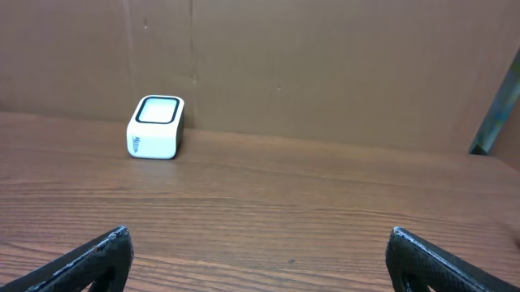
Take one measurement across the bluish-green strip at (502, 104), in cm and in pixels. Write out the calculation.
Actual span ~ 4.8 cm
Edge pixels: (493, 100), (512, 110)
Apparent span = sqrt((512 - 493)**2 + (110 - 100)**2) = 21 px
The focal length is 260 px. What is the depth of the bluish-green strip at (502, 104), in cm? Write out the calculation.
Distance = focal length * actual span / apparent span = 260 * 4.8 / 21 = 59.4 cm
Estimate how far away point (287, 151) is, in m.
0.57
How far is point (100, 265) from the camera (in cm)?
7.6
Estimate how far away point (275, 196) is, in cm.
42.1
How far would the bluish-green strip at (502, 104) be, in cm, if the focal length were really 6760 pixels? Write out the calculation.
Distance = focal length * actual span / apparent span = 6760 * 4.8 / 21 = 1545.1 cm
